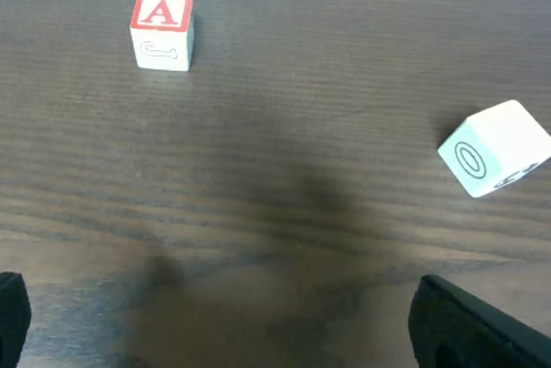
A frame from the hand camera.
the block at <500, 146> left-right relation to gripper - right
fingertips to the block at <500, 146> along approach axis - 94 mm
